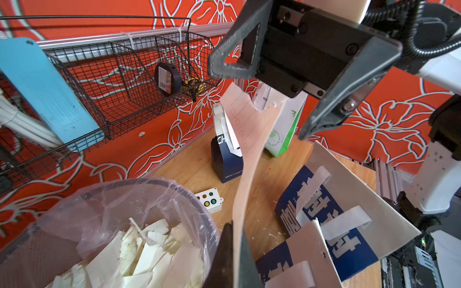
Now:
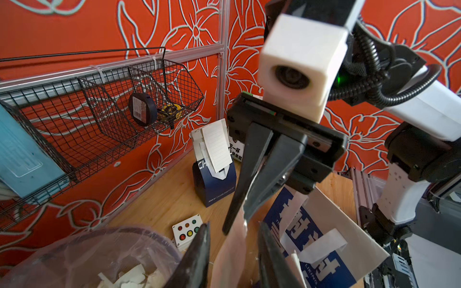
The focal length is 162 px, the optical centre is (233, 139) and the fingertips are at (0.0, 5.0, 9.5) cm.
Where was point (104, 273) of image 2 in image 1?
[134, 219]
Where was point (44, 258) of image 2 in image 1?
[85, 196]
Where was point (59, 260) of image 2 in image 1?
[97, 200]
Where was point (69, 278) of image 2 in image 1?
[105, 215]
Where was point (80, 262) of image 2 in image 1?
[115, 204]
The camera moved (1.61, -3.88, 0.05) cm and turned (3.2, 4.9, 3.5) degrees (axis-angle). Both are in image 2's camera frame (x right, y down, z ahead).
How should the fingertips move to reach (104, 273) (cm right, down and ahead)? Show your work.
Same point in image 1: (134, 219)
Lens distortion: small, but non-square pixels can throw off triangulation
Depth ≈ 23.0 cm
Right of the camera ≈ -18.4 cm
Down from the camera ≈ 17.9 cm
From the fingertips = (right, down, depth) - fingertips = (-18.4, 17.9, 23.0) - (0.0, 5.0, 9.5) = (-18.4, 12.9, 13.5) cm
Between the fingers? no
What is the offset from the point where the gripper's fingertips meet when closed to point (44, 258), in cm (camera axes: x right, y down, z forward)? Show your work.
Same point in image 1: (85, 196)
Lens distortion: small, but non-square pixels can throw off triangulation
Depth ≈ 19.6 cm
Right of the camera ≈ -22.9 cm
Down from the camera ≈ 13.6 cm
From the fingertips = (right, down, depth) - fingertips = (-22.9, 13.6, 19.6) - (0.0, 5.0, 9.5) = (-22.9, 8.6, 10.1) cm
Between the fingers? no
